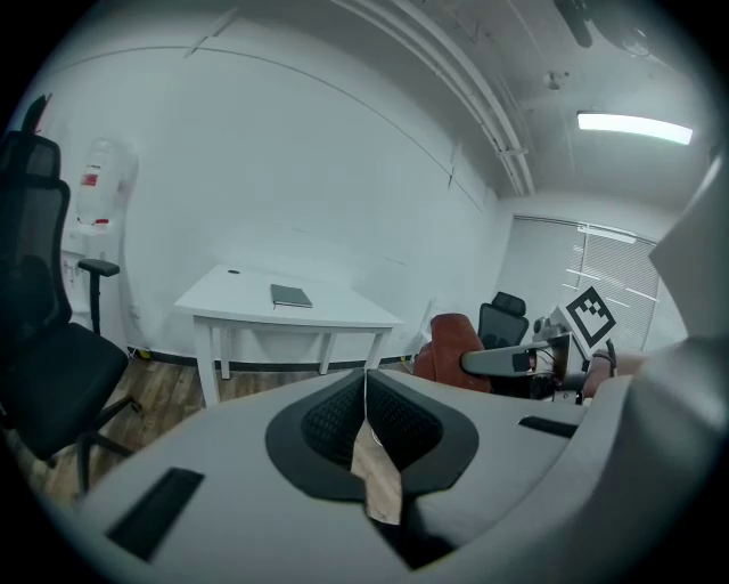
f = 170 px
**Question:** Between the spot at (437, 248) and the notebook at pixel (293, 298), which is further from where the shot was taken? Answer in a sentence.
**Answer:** Of the pair the notebook at pixel (293, 298) and the spot at (437, 248), the one farther out is the spot at (437, 248).

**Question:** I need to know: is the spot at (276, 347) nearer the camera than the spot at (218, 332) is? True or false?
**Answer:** False.

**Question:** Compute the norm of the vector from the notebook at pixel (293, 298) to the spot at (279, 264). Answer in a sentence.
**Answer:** The estimated distance from the spot at (279, 264) to the notebook at pixel (293, 298) is 19.0 inches.

